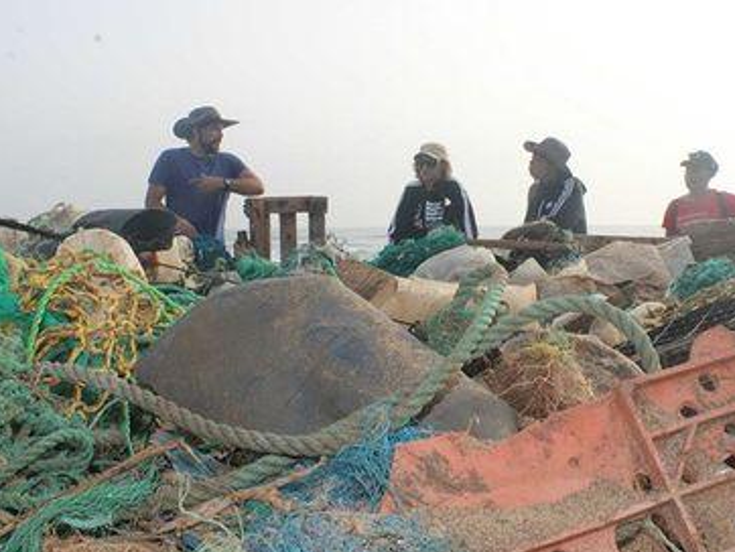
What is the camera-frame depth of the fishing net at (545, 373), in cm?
287.3
